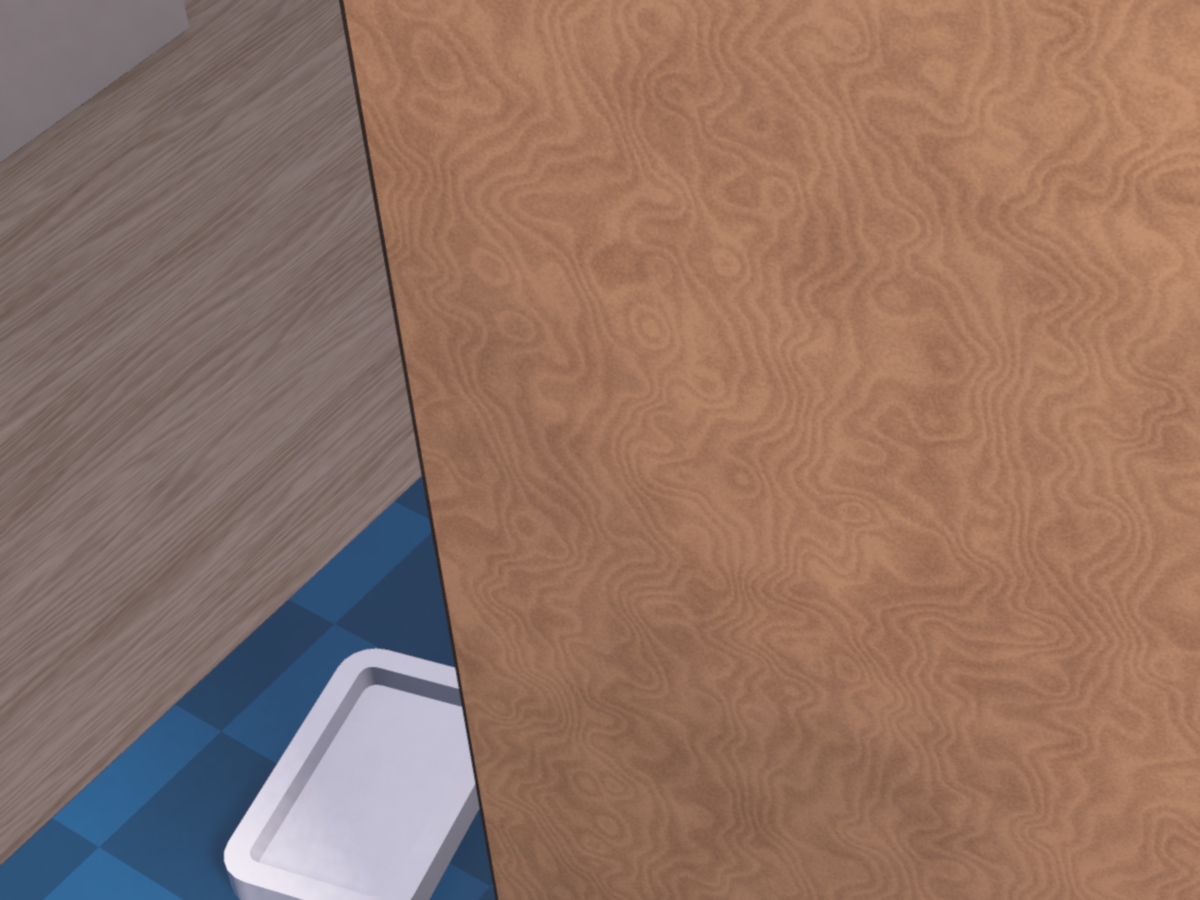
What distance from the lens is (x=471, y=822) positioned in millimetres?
802

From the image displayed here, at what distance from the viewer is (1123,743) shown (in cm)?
46.4

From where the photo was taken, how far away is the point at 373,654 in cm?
84.1

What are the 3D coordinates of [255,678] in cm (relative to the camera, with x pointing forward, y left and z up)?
(85.4, 11.7, -7.7)

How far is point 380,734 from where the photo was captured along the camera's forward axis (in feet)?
2.714

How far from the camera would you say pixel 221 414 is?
193.8 centimetres

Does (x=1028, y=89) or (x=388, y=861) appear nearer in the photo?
(x=1028, y=89)

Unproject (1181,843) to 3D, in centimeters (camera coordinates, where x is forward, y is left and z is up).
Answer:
(47.5, -11.0, -7.4)

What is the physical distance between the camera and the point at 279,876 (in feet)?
2.547

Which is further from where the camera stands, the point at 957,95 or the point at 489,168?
the point at 489,168

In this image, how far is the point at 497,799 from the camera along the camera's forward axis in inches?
22.32

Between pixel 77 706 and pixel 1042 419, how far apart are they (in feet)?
4.565

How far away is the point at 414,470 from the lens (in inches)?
73.82

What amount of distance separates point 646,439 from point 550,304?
1.28 inches

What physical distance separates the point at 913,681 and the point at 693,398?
73mm

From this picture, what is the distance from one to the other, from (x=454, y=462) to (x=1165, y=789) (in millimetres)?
149

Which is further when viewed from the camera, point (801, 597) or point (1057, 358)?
point (801, 597)
